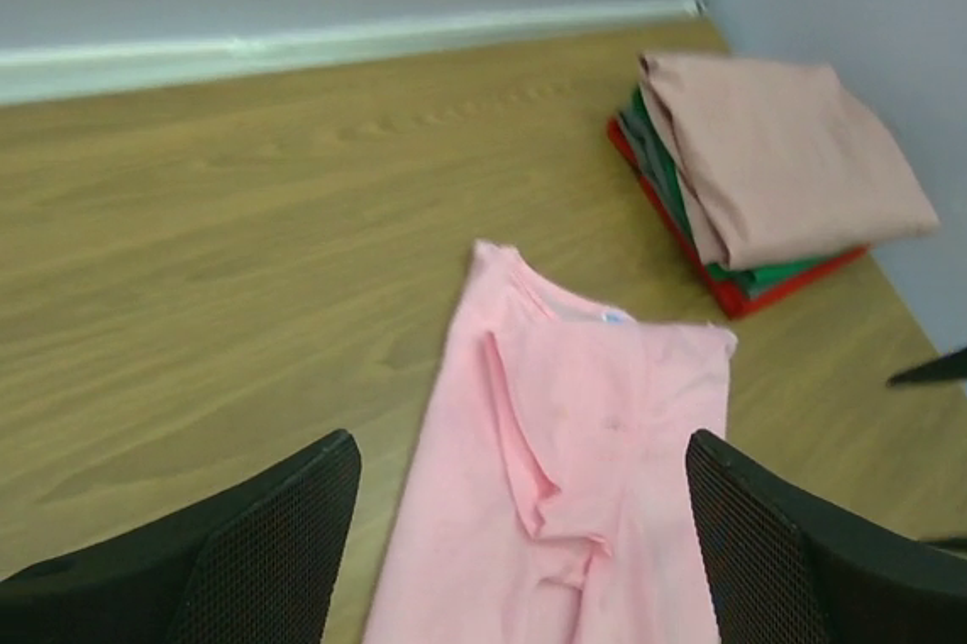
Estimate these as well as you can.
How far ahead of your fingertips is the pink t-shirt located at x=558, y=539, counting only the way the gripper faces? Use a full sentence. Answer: The axial distance from the jaws to the pink t-shirt located at x=558, y=539 is 10.6 centimeters.
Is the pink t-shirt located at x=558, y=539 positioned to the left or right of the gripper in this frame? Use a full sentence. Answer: The pink t-shirt located at x=558, y=539 lies to the gripper's right.
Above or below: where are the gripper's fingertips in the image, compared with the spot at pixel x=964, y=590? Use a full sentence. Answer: The gripper's fingertips appear above the spot at pixel x=964, y=590 in the image.
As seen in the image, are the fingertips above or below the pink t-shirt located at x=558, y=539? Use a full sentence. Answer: The fingertips appear above the pink t-shirt located at x=558, y=539 in the image.
